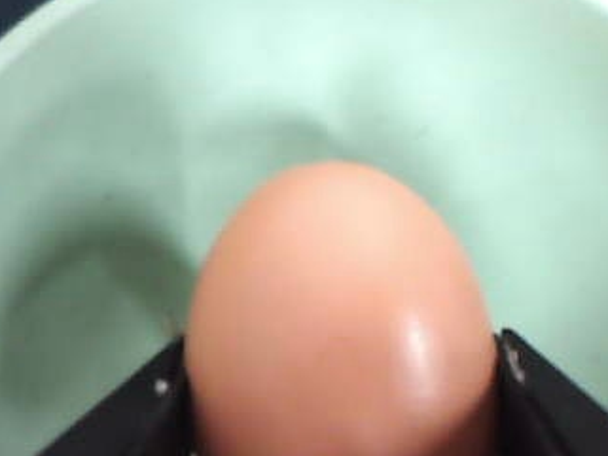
greater camera distance (the spot at column 461, row 180, the reddish-brown egg near column 343, row 371) - the spot at column 461, row 180
greater camera distance (the spot at column 383, row 6, the spot at column 286, row 216) - the spot at column 383, row 6
greater camera distance (the spot at column 379, row 252, the spot at column 163, row 63) - the spot at column 163, row 63
greater camera distance (the spot at column 595, row 176, the spot at column 245, row 432) - the spot at column 595, row 176
distance between the spot at column 163, row 63 and the spot at column 245, row 432 - 6cm
